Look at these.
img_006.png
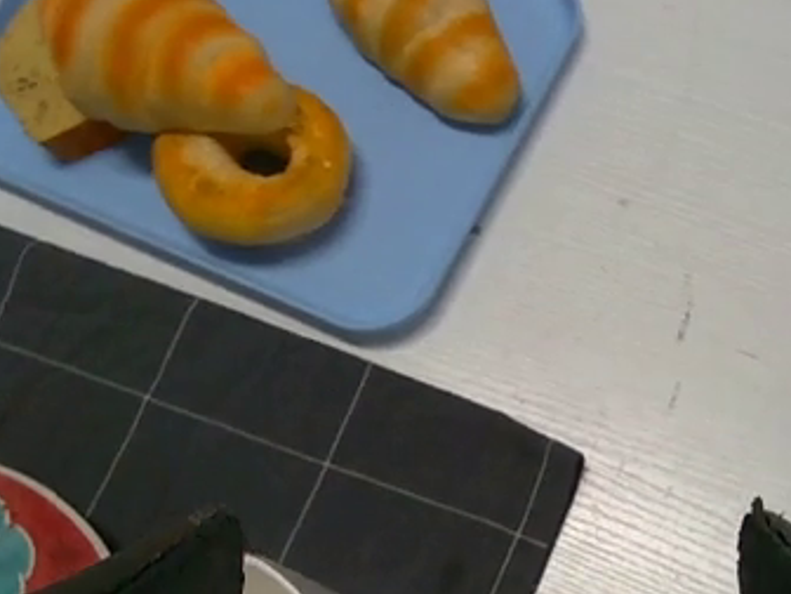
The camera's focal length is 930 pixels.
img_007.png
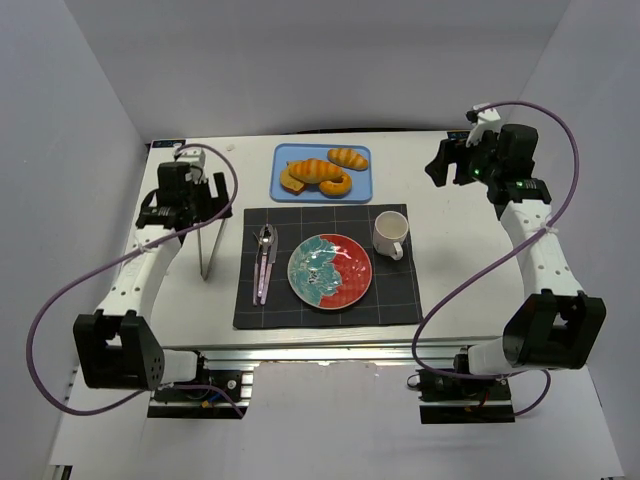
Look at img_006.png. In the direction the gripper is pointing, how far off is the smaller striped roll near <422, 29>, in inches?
approximately 13.5 in

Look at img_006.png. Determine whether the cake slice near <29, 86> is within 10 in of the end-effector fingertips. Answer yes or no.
no

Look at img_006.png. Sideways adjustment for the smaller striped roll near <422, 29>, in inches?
left: 1.8 in

